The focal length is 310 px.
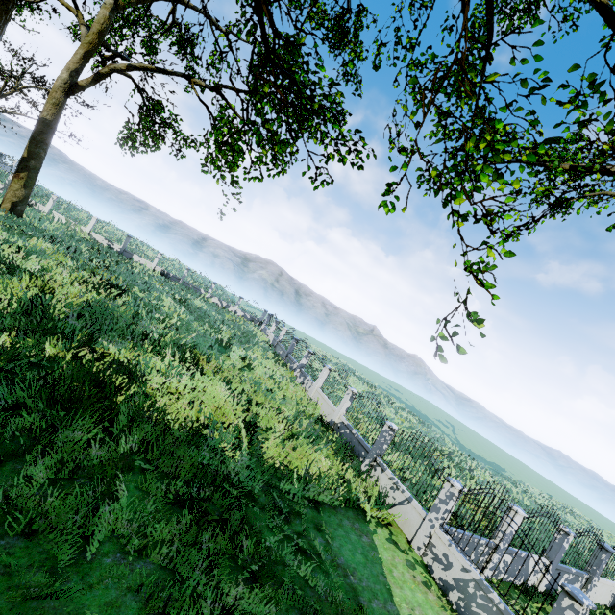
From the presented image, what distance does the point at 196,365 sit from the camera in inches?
471

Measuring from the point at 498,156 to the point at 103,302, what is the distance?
46.0 feet

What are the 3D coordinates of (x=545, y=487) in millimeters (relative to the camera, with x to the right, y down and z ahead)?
(33838, 25635, 43750)

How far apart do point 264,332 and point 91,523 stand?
88.7 feet

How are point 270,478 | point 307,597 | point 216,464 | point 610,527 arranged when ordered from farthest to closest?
point 610,527
point 270,478
point 216,464
point 307,597

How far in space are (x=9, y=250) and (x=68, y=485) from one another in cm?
1299

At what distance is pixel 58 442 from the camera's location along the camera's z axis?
218 inches

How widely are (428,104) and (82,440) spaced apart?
9.35 metres

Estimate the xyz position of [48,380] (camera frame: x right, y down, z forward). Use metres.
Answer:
(-5.73, 1.61, 6.80)

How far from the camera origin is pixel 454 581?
7.79 m

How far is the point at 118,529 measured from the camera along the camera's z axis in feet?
15.6

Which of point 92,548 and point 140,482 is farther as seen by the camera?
point 140,482

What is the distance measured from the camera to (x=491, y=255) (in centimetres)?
659

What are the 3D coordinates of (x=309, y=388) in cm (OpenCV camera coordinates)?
(14, 487, 1845)

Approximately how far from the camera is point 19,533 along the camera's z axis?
4.02 meters

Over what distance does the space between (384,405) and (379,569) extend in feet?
77.2

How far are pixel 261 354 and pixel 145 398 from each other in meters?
12.9

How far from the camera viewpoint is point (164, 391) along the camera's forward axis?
30.0 ft

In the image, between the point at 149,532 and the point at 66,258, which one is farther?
the point at 66,258

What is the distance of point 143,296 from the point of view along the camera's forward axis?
17656 mm

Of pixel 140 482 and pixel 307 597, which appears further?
pixel 140 482

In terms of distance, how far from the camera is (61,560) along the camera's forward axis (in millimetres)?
3992

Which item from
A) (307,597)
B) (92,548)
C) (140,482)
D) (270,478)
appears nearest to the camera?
(92,548)
